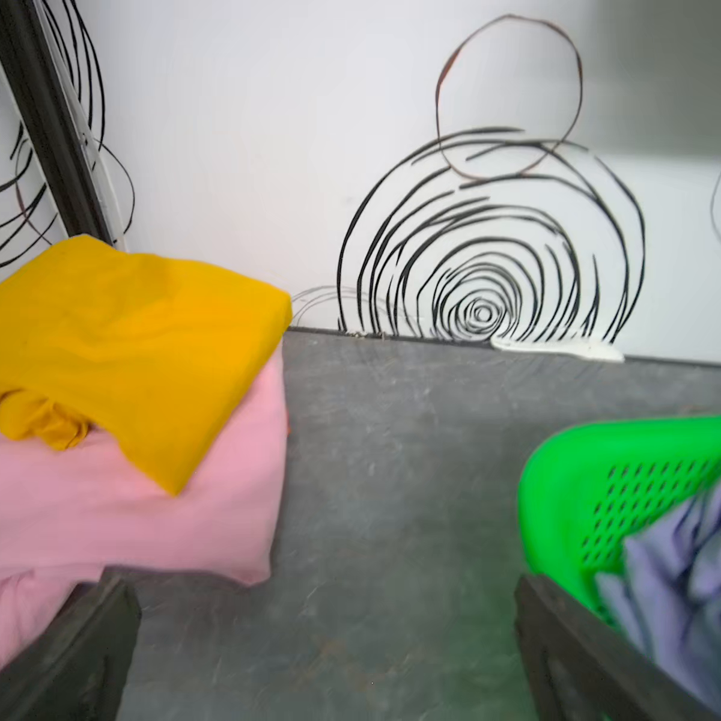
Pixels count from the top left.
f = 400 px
Prompt: Identify whether the green basket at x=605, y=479 is left or right of the gripper in the image. Answer in a sentence.
Response: Relative to my fingers, the green basket is on my right.

Prompt: From the wrist camera, does the cloth at x=133, y=343 show up left or right of the gripper? Answer in a sentence.
Response: In the photo, the cloth at x=133, y=343 is found to the left of the gripper.

Prompt: How far ahead of the fingertips is the cloth at x=133, y=343, measured along the gripper's pointing direction? Answer in cm. Answer in a sentence.
Response: Depth-wise, along the approach, the cloth at x=133, y=343 lies in front of the fingers by 16.5 cm.

